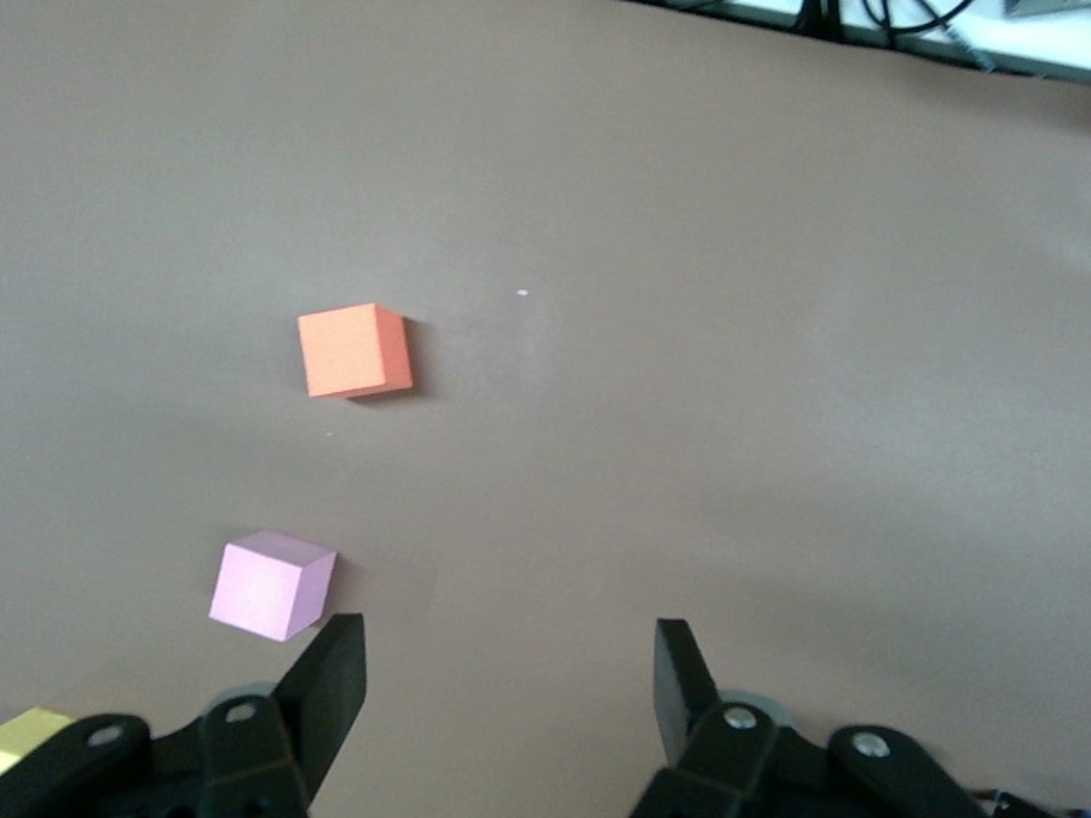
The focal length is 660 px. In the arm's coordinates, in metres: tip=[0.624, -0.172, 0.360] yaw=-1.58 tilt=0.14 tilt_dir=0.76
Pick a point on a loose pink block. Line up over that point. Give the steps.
Loose pink block: pixel (270, 585)
Going straight down, the gripper lands at: (584, 498)
Offset right in the image ≈ -0.234 m
Offset up in the image ≈ -0.057 m
Image right, in the arm's axes = (cos(yaw), sin(yaw)) = (cos(-1.58), sin(-1.58)) = (-0.009, -1.000)
Image up, in the arm's axes = (-sin(yaw), cos(yaw)) = (1.000, -0.009)
Move = offset right × image right + offset up × image up = -0.234 × (-0.009, -1.000) + (-0.057) × (1.000, -0.009) = (-0.055, 0.235) m
New position = tip + move = (0.624, -0.172) + (-0.055, 0.235) = (0.569, 0.063) m
Length of the move = √((-0.055)² + 0.235²) = 0.241 m
Lined up already (within 0.02 m)? 0.241 ≥ 0.02, so no
